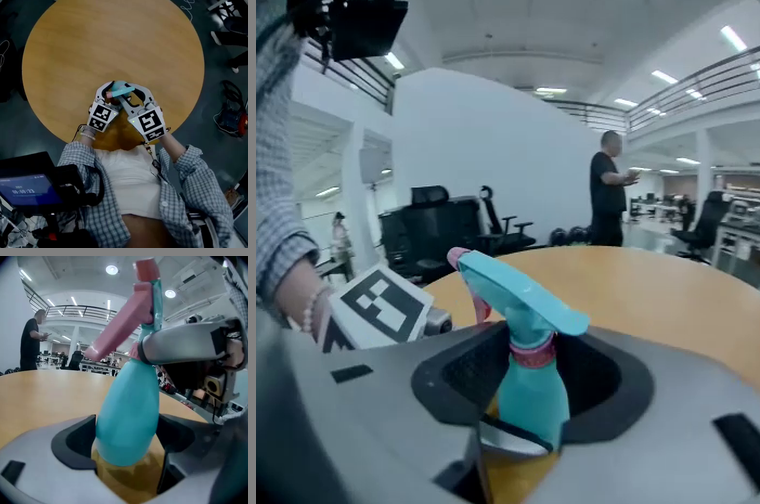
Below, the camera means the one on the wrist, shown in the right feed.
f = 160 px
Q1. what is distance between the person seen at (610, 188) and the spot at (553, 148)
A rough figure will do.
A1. 180 centimeters

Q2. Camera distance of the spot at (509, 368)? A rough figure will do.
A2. 10 centimeters

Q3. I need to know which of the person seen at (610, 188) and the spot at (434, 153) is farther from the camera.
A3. the spot at (434, 153)

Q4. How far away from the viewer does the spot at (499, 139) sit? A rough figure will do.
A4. 237 centimeters

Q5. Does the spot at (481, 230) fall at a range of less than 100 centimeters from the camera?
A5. no

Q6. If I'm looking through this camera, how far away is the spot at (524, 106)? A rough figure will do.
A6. 223 centimeters

